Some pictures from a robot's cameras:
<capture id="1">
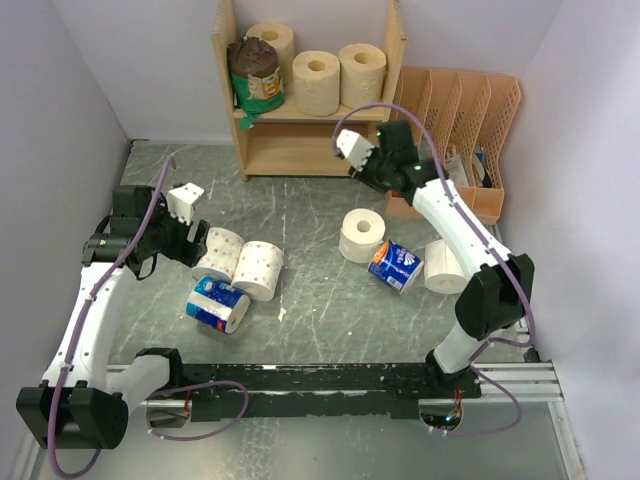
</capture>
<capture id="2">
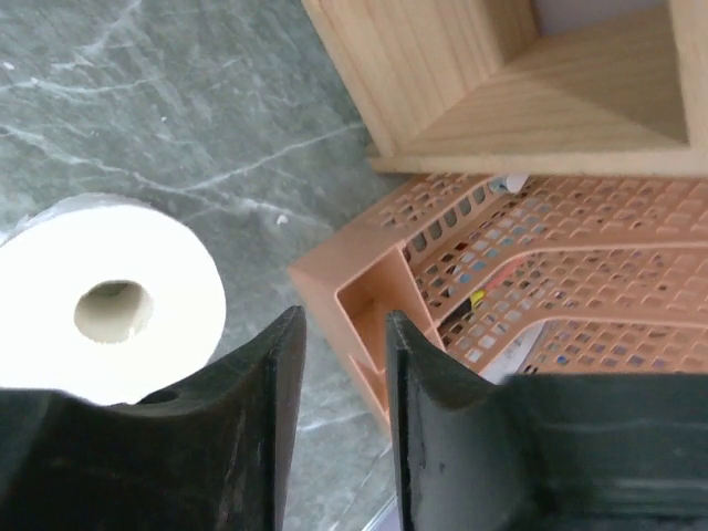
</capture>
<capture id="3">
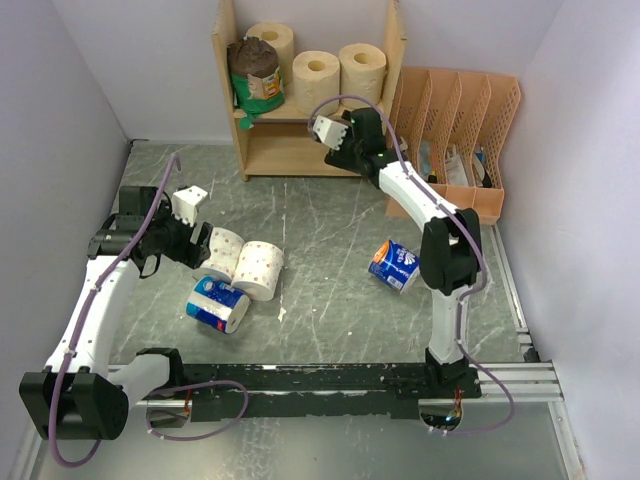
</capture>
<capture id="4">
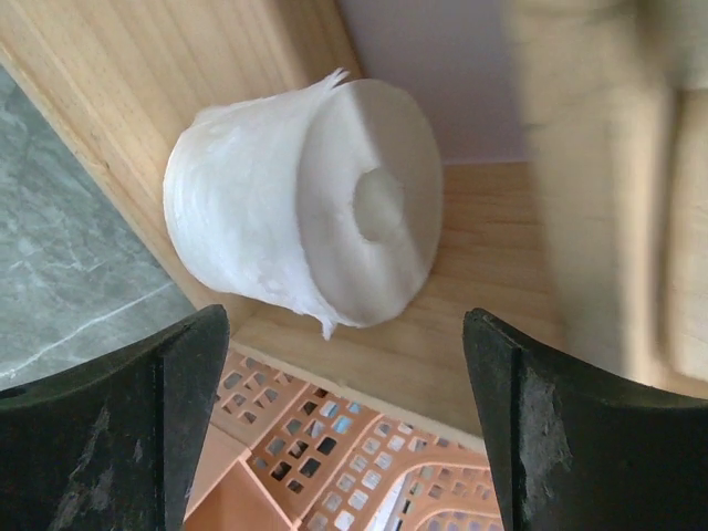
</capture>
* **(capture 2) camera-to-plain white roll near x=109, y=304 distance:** 23.5 cm
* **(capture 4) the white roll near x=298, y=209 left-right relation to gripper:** left
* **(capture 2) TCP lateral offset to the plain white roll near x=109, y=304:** left: 13.4 cm
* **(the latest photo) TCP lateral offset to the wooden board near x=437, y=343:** right: 3.8 cm
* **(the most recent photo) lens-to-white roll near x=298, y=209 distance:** 16.4 cm
